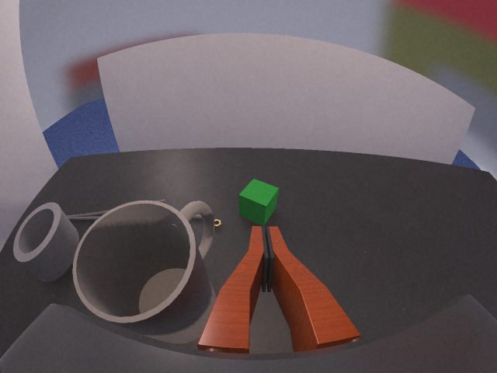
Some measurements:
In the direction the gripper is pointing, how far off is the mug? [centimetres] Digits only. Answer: 2.4
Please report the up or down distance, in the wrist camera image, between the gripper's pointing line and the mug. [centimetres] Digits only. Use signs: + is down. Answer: 5.1
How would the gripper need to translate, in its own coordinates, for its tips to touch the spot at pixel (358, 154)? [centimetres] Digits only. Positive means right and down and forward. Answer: (22.5, -4.6, 27.4)
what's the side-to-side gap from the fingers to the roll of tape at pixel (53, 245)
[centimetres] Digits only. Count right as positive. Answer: -23.6
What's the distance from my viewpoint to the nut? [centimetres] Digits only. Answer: 22.4
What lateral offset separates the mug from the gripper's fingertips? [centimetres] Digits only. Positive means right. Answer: -10.8
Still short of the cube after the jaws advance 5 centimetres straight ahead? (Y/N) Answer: Y
